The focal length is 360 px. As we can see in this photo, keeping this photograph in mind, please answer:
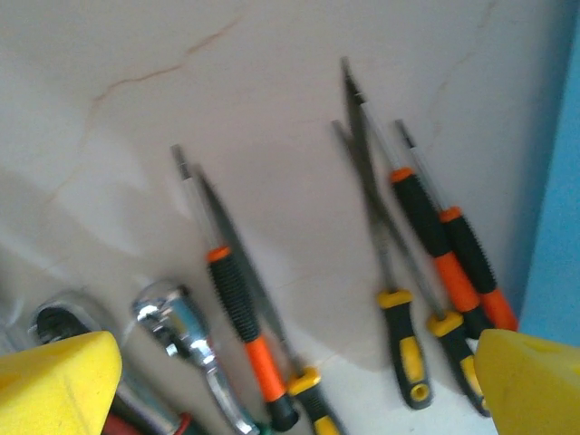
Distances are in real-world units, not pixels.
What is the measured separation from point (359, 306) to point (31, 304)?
15.8cm

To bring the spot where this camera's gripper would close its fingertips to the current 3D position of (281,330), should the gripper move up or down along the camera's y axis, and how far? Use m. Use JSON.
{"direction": "down", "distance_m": 0.022}

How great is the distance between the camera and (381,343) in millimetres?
186

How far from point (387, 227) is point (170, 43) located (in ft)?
0.431

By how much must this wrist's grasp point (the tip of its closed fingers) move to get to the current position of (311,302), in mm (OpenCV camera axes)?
(9, 8, 85)

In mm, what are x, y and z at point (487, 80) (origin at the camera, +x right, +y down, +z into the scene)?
(96, -67, 173)

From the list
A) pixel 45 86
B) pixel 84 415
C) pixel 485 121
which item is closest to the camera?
pixel 84 415

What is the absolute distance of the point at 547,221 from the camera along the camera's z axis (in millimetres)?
168

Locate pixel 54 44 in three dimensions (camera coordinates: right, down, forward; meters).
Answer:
(-0.102, -0.074, 0.152)

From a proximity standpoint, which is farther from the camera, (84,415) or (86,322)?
(86,322)

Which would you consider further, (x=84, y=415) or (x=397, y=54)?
(x=397, y=54)

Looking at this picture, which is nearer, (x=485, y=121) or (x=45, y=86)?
(x=45, y=86)

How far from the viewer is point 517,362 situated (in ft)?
0.254

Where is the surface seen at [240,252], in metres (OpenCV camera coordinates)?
(-0.024, 0.017, 0.170)

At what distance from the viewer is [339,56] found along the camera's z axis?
0.165 meters

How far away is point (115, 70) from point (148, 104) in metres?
0.020

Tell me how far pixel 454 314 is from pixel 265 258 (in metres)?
0.099

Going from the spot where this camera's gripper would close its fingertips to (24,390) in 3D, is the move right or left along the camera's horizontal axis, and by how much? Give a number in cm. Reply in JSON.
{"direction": "left", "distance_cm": 5.0}

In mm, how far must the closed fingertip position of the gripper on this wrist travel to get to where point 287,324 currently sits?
88

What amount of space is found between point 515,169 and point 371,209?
78 mm

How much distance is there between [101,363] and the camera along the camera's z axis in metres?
0.087

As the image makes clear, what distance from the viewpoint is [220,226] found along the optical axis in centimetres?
16.8

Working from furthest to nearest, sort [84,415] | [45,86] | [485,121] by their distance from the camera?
1. [485,121]
2. [45,86]
3. [84,415]

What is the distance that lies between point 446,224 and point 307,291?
0.075 meters

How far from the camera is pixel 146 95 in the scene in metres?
0.159

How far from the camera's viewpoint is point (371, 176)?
6.72 inches

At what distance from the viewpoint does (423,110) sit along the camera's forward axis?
0.172 m
